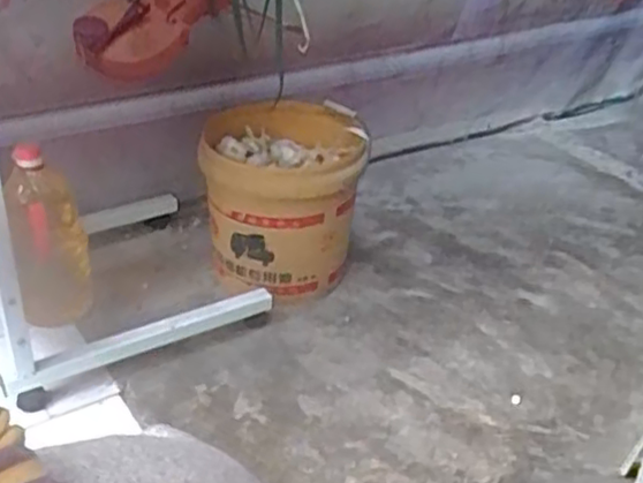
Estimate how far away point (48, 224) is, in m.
1.075
